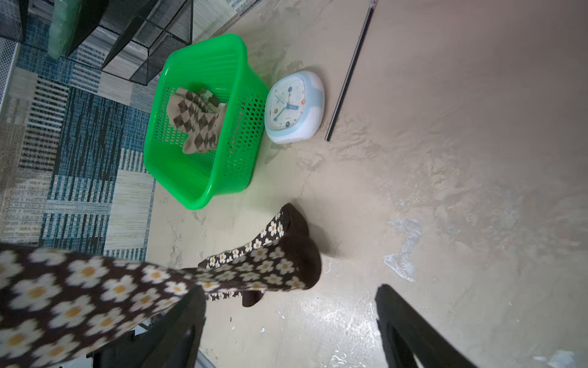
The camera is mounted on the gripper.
Input: So how far away from us is the green basket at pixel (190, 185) in this picture?
a: 41 cm
b: 165 cm
c: 65 cm
d: 104 cm
Output: a: 41 cm
Input: The green basket is on the left or the right of the end effector?
a: right
b: left
Output: b: left
Input: Shift the hand to face the pale blue clock: how much over and up or down?
a: 0 cm to the right, 4 cm up
b: 0 cm to the right, 4 cm down
Output: a: 0 cm to the right, 4 cm up
Input: how far forward must the claw go to be level with the pale blue clock
a: 26 cm
b: 10 cm
c: 16 cm
d: 40 cm
Output: a: 26 cm
